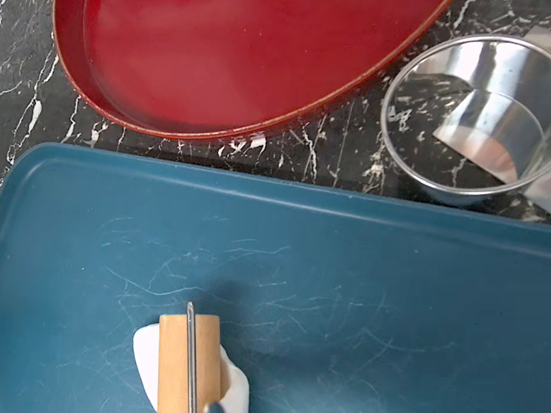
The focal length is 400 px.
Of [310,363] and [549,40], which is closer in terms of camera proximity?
[310,363]

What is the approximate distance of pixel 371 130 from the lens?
219 mm

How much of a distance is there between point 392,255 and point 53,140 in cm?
23.5

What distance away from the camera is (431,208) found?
0.632ft

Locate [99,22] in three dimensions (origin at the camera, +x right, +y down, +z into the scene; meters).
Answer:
(-0.135, -0.130, 0.289)

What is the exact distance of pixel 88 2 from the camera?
0.30 metres

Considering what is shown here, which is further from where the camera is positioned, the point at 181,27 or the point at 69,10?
the point at 69,10

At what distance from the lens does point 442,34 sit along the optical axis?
0.741 ft

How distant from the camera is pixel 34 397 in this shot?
211 mm

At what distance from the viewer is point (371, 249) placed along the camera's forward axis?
0.20m

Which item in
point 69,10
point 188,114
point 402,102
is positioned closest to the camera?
point 402,102

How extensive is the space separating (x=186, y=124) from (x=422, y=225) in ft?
0.46

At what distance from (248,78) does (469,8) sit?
0.12 m

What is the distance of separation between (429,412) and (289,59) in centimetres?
17.9

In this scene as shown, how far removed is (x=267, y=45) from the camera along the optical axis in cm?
24.5

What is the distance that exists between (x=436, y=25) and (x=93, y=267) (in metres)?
0.23

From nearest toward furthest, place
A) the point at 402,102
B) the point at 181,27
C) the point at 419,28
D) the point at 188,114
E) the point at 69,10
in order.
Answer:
the point at 419,28
the point at 402,102
the point at 188,114
the point at 181,27
the point at 69,10

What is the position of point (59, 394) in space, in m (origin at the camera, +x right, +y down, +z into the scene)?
(-0.124, 0.101, 0.208)

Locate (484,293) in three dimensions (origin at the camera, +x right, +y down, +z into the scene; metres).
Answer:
(0.085, 0.035, 0.183)

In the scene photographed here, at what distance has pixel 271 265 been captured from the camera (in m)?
0.20

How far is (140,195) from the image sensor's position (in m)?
0.23

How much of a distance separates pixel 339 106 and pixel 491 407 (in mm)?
142

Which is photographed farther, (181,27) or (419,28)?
(181,27)
